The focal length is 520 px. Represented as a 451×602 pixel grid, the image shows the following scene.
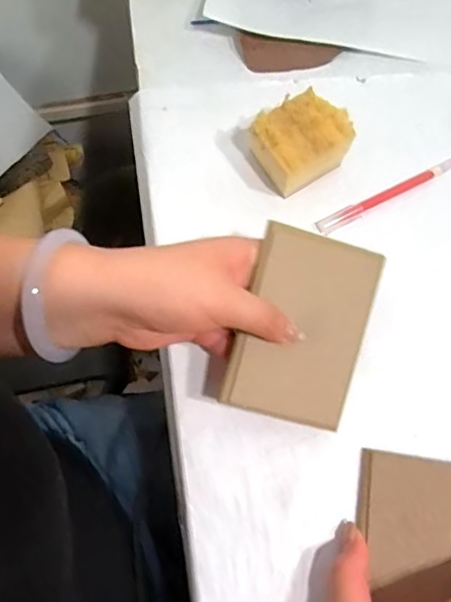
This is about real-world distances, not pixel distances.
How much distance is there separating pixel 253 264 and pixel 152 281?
7.2 centimetres

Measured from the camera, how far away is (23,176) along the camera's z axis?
770 millimetres

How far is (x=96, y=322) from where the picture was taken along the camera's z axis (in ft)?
1.025

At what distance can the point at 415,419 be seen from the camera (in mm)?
370

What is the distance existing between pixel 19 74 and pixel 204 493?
0.668 m

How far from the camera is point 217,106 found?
1.454 feet

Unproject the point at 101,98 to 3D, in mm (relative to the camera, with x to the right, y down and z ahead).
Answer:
(-203, -333, 823)

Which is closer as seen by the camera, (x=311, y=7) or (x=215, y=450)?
(x=215, y=450)

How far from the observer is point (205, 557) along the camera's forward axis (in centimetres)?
34.9

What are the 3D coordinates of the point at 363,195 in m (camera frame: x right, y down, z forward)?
(0.112, -0.086, 0.419)

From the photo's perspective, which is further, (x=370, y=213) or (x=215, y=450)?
(x=370, y=213)

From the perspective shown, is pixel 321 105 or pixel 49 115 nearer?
pixel 321 105

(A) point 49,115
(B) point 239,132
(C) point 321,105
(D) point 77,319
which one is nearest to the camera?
(D) point 77,319

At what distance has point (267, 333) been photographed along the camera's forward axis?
1.070ft

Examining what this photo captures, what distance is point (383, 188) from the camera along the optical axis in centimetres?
42.0

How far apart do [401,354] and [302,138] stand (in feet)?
0.581

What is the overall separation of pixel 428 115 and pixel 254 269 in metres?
0.232

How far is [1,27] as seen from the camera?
0.648m

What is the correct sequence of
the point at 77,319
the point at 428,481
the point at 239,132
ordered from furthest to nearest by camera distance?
1. the point at 239,132
2. the point at 428,481
3. the point at 77,319

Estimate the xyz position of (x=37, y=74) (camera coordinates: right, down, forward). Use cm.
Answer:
(-28.3, -34.0, 75.0)

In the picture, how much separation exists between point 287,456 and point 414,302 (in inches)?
5.94

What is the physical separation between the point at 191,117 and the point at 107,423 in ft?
1.011

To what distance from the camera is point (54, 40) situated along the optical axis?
0.696m
